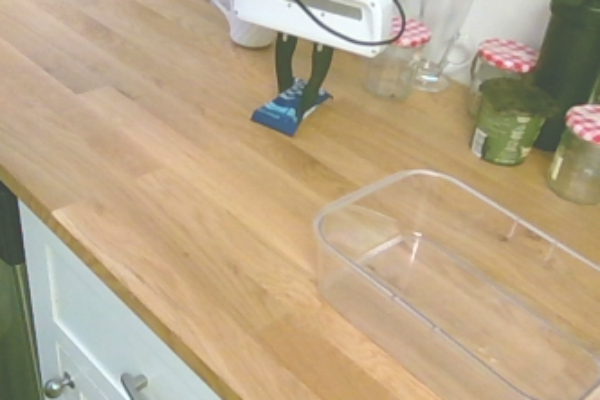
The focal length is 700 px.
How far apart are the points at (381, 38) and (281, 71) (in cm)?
14.4
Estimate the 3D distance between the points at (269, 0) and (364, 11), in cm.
12.4
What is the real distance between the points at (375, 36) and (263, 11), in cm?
14.9
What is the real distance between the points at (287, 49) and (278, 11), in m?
0.05
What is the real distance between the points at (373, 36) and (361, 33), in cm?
1.7
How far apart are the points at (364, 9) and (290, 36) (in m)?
0.11
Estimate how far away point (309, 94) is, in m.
0.89
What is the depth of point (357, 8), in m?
0.81
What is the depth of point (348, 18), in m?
0.82
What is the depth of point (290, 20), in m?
0.85
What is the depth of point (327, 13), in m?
0.83
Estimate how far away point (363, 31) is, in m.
0.81
